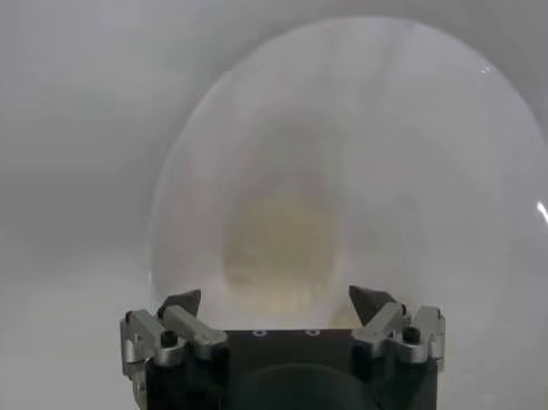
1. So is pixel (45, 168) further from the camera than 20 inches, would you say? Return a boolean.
false
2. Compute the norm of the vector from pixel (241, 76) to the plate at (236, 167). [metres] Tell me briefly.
The distance from pixel (241, 76) to the plate at (236, 167) is 0.058 metres.
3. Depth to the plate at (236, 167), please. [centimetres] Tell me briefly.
The range from the camera to the plate at (236, 167) is 24.9 centimetres.
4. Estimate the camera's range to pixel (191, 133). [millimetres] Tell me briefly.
The estimated depth of pixel (191, 133) from the camera is 231 millimetres.
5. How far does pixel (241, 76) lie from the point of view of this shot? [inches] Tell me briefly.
Pixel (241, 76) lies at roughly 9.1 inches from the camera.
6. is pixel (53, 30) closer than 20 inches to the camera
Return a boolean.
true
